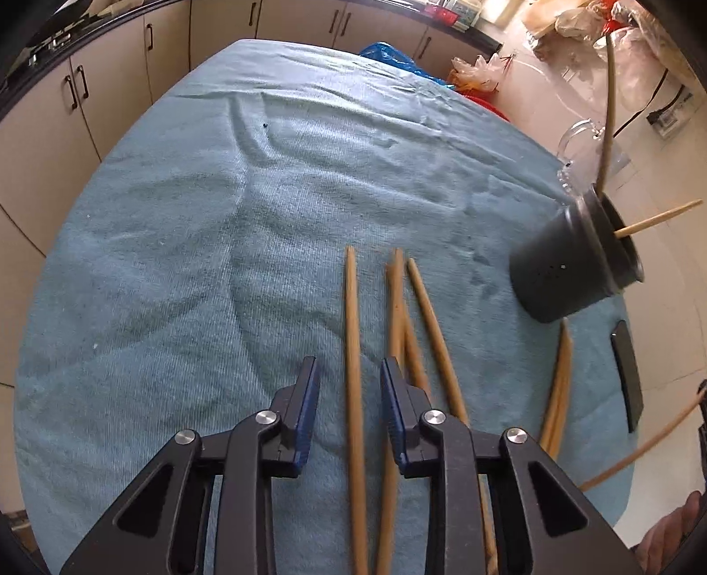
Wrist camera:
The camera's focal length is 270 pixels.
**What's the distance to pixel (x=435, y=303) from the camera position?**
164 mm

**Can you tell if pixel (x=122, y=227) is closer to the camera than pixel (x=551, y=237)?**
Yes

**Along the camera's viewing axis, how much farther is pixel (x=517, y=88) than pixel (x=527, y=279)?**
521 mm

**what is distance between pixel (x=435, y=303) and pixel (x=517, y=88)**
1118 mm

